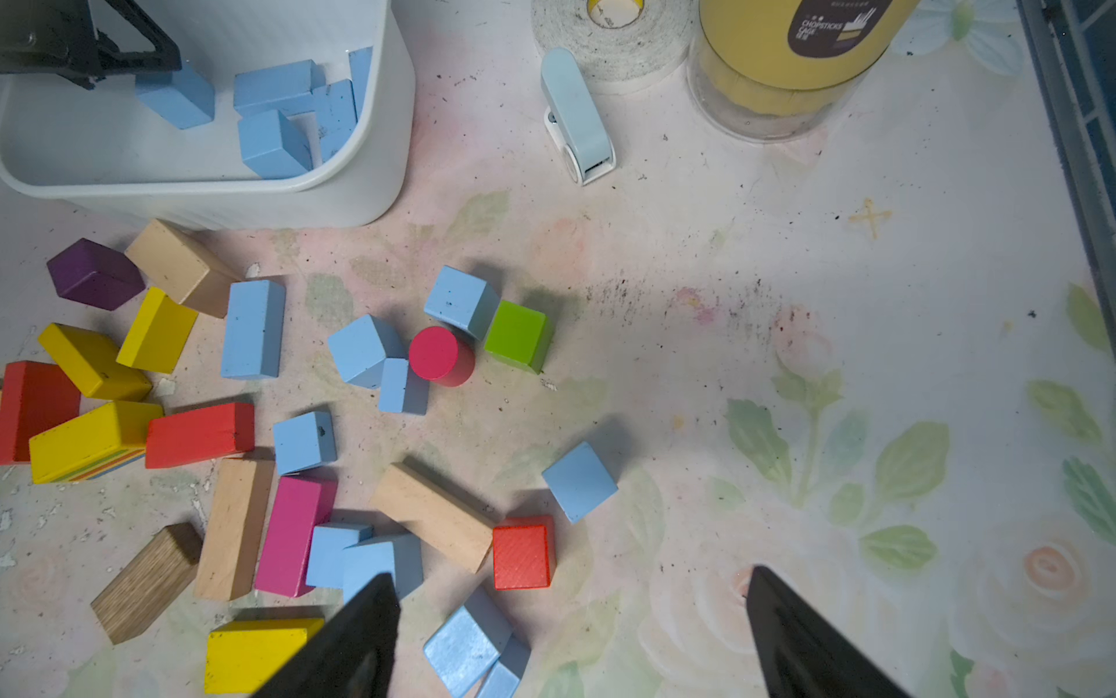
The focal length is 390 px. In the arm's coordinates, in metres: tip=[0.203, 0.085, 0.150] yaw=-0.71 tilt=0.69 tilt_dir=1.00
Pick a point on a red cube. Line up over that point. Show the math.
Red cube: pixel (521, 536)
Where the gripper would land: (589, 516)
Error right in the image ≈ -0.036 m
Error up in the image ≈ -0.011 m
Image right, in the arm's axes = (cos(yaw), sin(yaw)) = (cos(-0.71), sin(-0.71)) = (0.758, -0.652)
Image up, in the arm's axes = (-sin(yaw), cos(yaw)) = (0.652, 0.758)
Move = error right × image right + error up × image up = -0.036 × (0.758, -0.652) + (-0.011) × (0.652, 0.758) = (-0.034, 0.015) m
Target = tip + move = (0.203, 0.085) + (-0.034, 0.015) = (0.169, 0.100) m
Distance to move = √((-0.034)² + 0.015²) = 0.037 m
Lined up before the move (within 0.02 m)? 0.037 ≥ 0.02, so no
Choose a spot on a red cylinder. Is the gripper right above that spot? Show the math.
Red cylinder: pixel (443, 359)
Where the gripper would land: (589, 516)
Error right in the image ≈ -0.084 m
Error up in the image ≈ 0.078 m
Image right, in the arm's axes = (cos(yaw), sin(yaw)) = (cos(-0.71), sin(-0.71)) = (0.758, -0.652)
Image up, in the arm's axes = (-sin(yaw), cos(yaw)) = (0.652, 0.758)
Move = error right × image right + error up × image up = -0.084 × (0.758, -0.652) + 0.078 × (0.652, 0.758) = (-0.013, 0.114) m
Target = tip + move = (0.203, 0.085) + (-0.013, 0.114) = (0.190, 0.199) m
Distance to move = √((-0.013)² + 0.114²) = 0.115 m
Lined up (within 0.02 m)? 0.115 ≥ 0.02, so no
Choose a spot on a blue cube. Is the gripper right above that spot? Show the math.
Blue cube: pixel (579, 481)
Where the gripper would land: (589, 516)
Error right in the image ≈ -0.006 m
Error up in the image ≈ 0.016 m
Image right, in the arm's axes = (cos(yaw), sin(yaw)) = (cos(-0.71), sin(-0.71)) = (0.758, -0.652)
Image up, in the arm's axes = (-sin(yaw), cos(yaw)) = (0.652, 0.758)
Move = error right × image right + error up × image up = -0.006 × (0.758, -0.652) + 0.016 × (0.652, 0.758) = (0.006, 0.016) m
Target = tip + move = (0.203, 0.085) + (0.006, 0.016) = (0.209, 0.101) m
Distance to move = √(0.006² + 0.016²) = 0.017 m
Lined up (within 0.02 m)? 0.017 < 0.02, so yes
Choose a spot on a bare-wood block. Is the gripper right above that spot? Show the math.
Bare-wood block: pixel (160, 570)
Where the gripper would land: (589, 516)
Error right in the image ≈ -0.260 m
Error up in the image ≈ -0.036 m
Image right, in the arm's axes = (cos(yaw), sin(yaw)) = (cos(-0.71), sin(-0.71)) = (0.758, -0.652)
Image up, in the arm's axes = (-sin(yaw), cos(yaw)) = (0.652, 0.758)
Move = error right × image right + error up × image up = -0.260 × (0.758, -0.652) + (-0.036) × (0.652, 0.758) = (-0.221, 0.142) m
Target = tip + move = (0.203, 0.085) + (-0.221, 0.142) = (-0.018, 0.227) m
Distance to move = √((-0.221)² + 0.142²) = 0.263 m
Lined up (within 0.02 m)? 0.263 ≥ 0.02, so no
